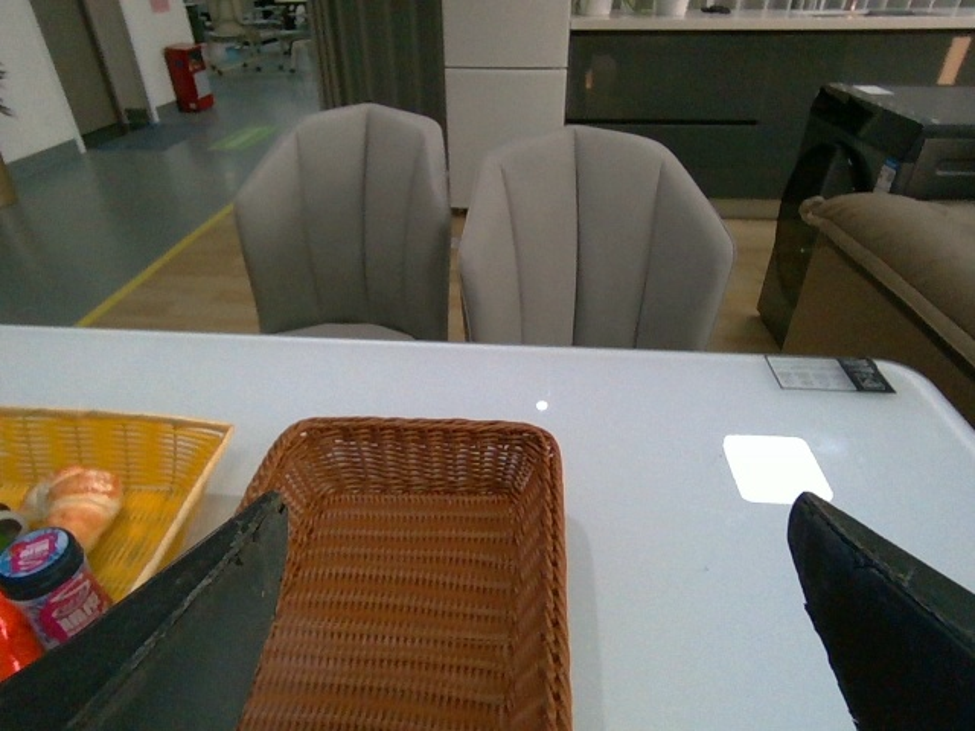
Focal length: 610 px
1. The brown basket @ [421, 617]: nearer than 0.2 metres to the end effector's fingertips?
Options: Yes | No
No
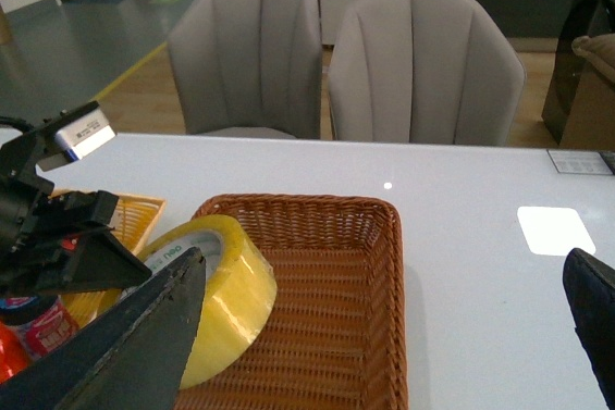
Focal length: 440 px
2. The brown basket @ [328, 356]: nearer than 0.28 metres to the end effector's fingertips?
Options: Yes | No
No
